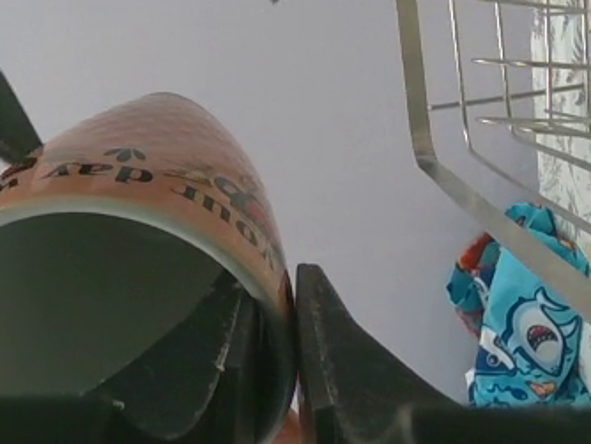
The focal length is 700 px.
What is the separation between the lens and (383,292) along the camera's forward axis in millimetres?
626

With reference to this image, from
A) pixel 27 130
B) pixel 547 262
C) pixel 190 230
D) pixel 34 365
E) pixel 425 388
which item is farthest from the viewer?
pixel 547 262

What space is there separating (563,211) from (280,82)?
24.1 cm

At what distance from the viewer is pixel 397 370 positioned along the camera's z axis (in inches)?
3.36

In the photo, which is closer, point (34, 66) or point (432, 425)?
point (432, 425)

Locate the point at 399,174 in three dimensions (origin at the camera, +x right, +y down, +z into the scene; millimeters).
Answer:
(88, -41, 593)

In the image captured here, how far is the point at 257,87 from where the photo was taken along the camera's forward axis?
569mm

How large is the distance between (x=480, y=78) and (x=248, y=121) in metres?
0.194

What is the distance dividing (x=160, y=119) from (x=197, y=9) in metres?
0.433

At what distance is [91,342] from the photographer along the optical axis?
6.34 inches

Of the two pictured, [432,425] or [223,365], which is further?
[223,365]

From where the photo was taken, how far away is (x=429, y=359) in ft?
2.118

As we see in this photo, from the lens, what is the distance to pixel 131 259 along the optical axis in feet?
0.582

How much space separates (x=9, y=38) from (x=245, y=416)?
0.534 meters

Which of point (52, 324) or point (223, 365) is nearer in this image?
point (223, 365)

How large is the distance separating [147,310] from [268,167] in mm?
421

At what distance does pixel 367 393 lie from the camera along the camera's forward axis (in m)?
0.077

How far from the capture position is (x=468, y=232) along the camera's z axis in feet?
1.993

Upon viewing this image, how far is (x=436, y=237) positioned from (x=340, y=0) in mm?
218

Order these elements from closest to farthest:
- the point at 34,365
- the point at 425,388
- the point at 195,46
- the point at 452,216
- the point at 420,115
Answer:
the point at 425,388, the point at 34,365, the point at 420,115, the point at 195,46, the point at 452,216

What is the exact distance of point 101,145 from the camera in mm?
123

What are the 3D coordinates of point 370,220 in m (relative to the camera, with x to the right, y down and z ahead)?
(0.065, -0.002, 0.606)

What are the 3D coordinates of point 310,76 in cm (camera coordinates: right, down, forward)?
(1.2, -12.0, 56.8)
